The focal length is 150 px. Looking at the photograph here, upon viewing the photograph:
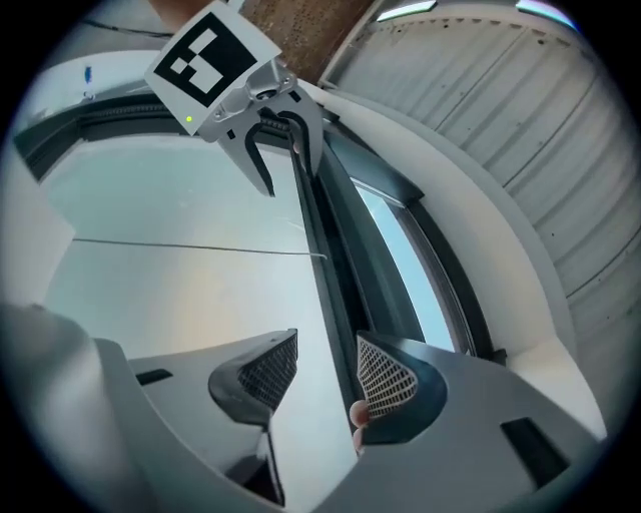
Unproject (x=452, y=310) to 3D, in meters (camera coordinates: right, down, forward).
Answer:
(0.554, 0.231, 0.514)

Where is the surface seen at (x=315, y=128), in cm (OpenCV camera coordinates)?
(-0.8, -14.4, 14.1)

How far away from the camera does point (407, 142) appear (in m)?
0.799

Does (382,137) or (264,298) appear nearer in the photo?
(264,298)

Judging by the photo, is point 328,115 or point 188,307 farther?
point 328,115

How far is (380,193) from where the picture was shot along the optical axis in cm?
66.7

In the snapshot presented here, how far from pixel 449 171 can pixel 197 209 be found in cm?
101.7

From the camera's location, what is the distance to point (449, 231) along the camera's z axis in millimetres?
617

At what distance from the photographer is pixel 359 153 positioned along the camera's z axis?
476mm

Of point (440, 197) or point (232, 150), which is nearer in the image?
point (232, 150)

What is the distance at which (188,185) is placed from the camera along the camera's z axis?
19.4 centimetres

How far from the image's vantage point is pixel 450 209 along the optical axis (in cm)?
61.1

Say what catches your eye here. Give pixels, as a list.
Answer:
- ribbed ceiling (521, 111)

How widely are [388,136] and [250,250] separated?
4.297 feet

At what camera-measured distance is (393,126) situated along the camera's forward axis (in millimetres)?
881

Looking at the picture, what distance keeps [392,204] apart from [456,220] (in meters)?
0.336

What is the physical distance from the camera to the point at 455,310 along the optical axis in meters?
0.512

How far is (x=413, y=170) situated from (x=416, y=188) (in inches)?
7.93
